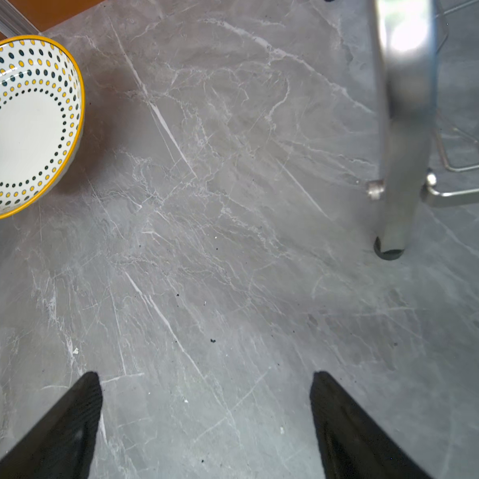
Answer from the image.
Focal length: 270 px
1. Counting pixel columns from the left edge, does the dish rack at x=406, y=22 come before the middle column?
No.
2. Suppose the image is cut down the middle and the two halves trade places. Would the part of the yellow-dotted plate at x=9, y=110 then sit in the left-hand half?
No.
3. Is the yellow-dotted plate at x=9, y=110 more or less of a hazard to an arm working on the right side of the view than to one on the left?
Less.
